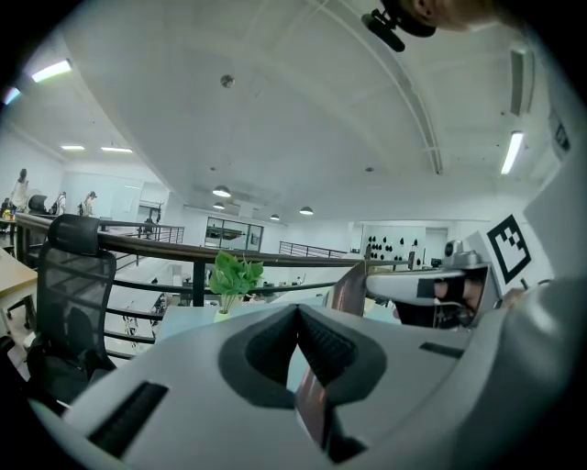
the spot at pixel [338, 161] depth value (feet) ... 11.2
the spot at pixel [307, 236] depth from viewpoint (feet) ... 22.2
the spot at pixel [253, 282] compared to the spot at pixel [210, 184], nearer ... spot at pixel [253, 282]
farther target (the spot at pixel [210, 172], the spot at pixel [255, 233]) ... spot at pixel [255, 233]
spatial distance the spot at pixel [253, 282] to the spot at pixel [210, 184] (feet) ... 20.7
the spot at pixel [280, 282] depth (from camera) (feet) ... 22.7
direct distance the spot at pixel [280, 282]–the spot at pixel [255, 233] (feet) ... 9.4
